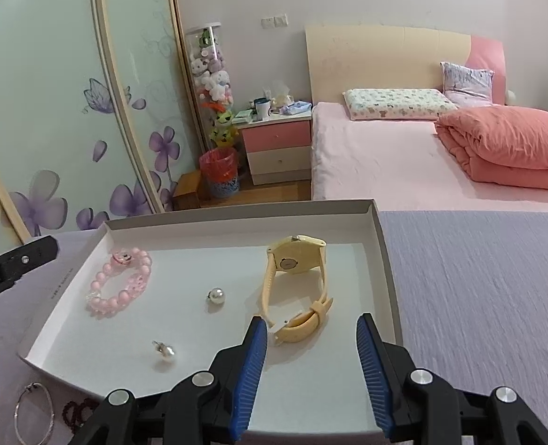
**Roughly how far is the pearl earring near (166, 353) from the lilac cloth near (525, 321) in the actual scene? (in centimeters)**
28 cm.

**what depth is the yellow watch near (297, 286) at
(in centimeters)**
23 cm.

**What distance separates the point at (485, 229) from the yellow watch near (297, 286)? (in centimeters)**
21 cm.

**which of the point at (468, 350) and the pearl earring near (166, 353) does the camera see from farther away**
The pearl earring near (166, 353).

**The lilac cloth near (525, 321) is how far from the camera? (in centimeters)**
15 cm.

**How far would I have to move to get from the point at (145, 281) to the point at (142, 331) in a straight line? (in centimeters)**
6 cm.

**Depth estimate for the point at (145, 281), please. (in centimeters)**
27 cm.

